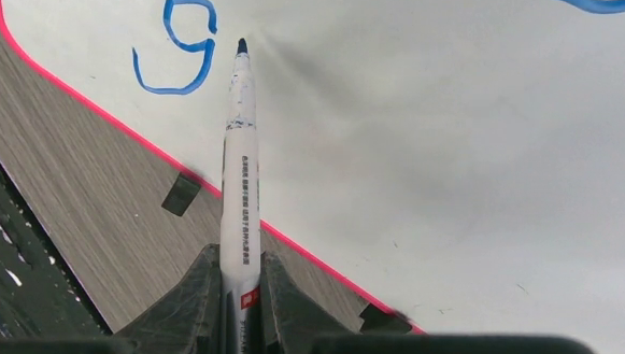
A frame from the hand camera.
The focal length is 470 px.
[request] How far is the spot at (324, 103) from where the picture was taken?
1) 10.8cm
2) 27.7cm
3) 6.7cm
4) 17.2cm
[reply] 4) 17.2cm
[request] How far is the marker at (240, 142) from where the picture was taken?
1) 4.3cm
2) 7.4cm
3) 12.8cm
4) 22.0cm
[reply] 3) 12.8cm
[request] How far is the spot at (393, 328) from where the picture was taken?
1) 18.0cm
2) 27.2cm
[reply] 2) 27.2cm
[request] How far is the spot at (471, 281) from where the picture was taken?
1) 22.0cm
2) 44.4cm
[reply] 1) 22.0cm
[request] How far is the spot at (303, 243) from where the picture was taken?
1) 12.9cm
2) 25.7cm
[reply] 2) 25.7cm
